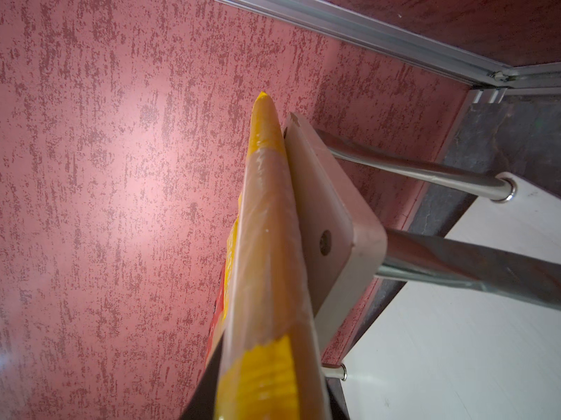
- pixel (69, 139) distance from pixel (124, 202) (cm): 14
- pixel (124, 202) depth value (cm): 44
- depth of pixel (489, 58) (cm): 43
